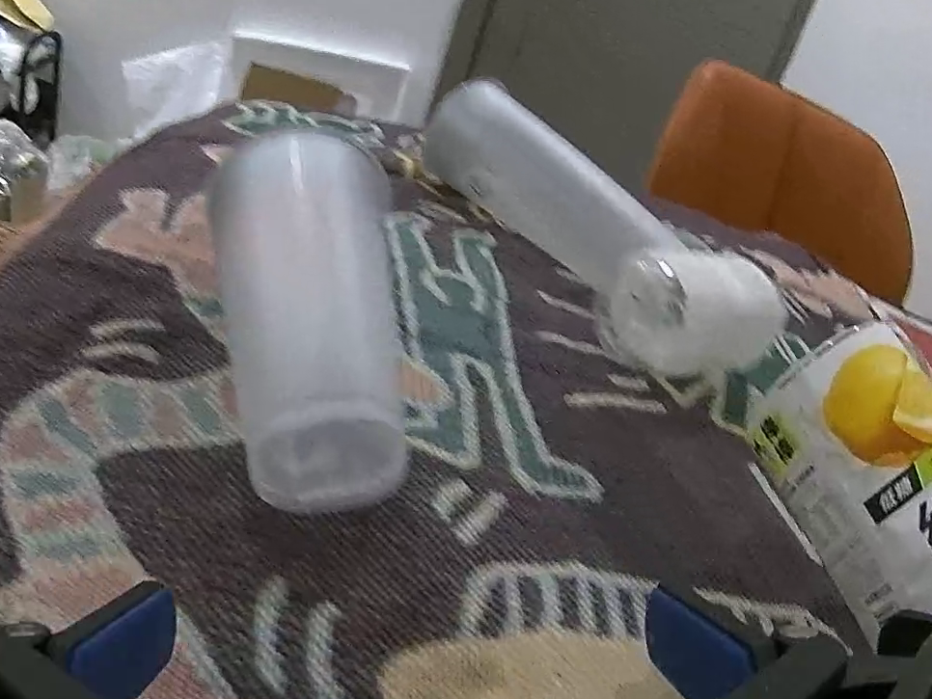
If the robot grabbed at the view's centre and missed the frosted cup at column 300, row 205, on which side of the frosted cup did that attempt land, left or right?
=> right
If arms enter from the left and right edges of the photo and the nearer arm always does the grasp, should the right arm take the frosted cup?
=> no
